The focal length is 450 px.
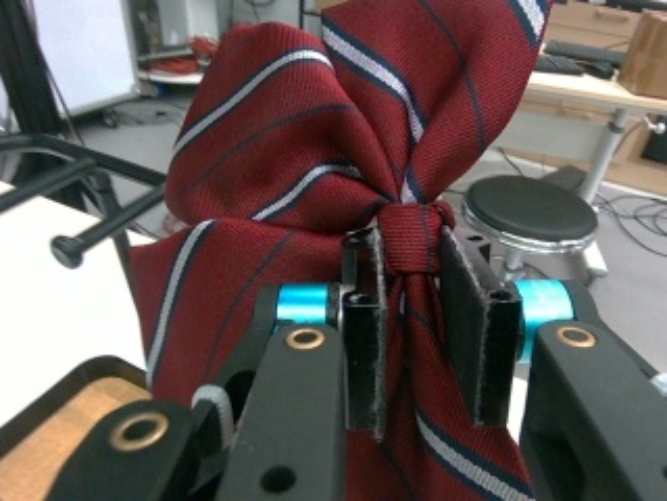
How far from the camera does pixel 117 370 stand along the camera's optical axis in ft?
1.05

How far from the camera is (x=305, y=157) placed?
0.10 meters

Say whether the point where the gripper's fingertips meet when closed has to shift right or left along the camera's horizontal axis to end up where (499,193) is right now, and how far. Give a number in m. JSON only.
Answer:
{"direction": "right", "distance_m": 0.392}

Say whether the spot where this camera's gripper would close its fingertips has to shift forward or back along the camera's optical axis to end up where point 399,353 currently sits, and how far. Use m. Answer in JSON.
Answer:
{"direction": "back", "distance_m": 0.025}

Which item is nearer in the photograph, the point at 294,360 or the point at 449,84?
the point at 294,360

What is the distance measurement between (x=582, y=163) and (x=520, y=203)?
821 mm

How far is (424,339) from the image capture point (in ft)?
0.27

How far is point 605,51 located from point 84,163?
1648 millimetres

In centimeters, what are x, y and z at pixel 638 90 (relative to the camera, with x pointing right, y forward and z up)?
(78.7, 110.6, 41.1)

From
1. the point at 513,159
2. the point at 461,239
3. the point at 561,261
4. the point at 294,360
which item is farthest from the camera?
the point at 513,159

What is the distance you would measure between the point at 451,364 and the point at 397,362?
0.42 inches

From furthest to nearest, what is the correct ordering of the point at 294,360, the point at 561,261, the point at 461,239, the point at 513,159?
the point at 513,159, the point at 561,261, the point at 461,239, the point at 294,360

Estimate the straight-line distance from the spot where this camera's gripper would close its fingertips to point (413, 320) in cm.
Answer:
2.7

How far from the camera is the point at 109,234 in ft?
0.55

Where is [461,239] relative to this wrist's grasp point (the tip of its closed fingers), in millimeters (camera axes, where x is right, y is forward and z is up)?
(8, -25, 9)

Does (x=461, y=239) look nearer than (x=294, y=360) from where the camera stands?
No

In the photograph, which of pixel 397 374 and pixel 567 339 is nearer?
pixel 567 339

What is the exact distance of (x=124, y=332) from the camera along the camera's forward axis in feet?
1.22

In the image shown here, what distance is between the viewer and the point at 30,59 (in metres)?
1.17

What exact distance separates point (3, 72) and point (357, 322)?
1.46 m

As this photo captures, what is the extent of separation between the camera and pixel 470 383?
0.07 m

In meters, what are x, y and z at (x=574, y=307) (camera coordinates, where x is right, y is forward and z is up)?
(0.040, 0.073, -0.010)

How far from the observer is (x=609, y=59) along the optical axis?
51.45 inches

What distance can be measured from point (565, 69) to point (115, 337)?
131.9cm

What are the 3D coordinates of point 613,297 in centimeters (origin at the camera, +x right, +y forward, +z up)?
(94.3, 145.4, -15.8)

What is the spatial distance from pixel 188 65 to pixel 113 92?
55.5cm

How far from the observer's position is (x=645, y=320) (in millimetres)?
1373
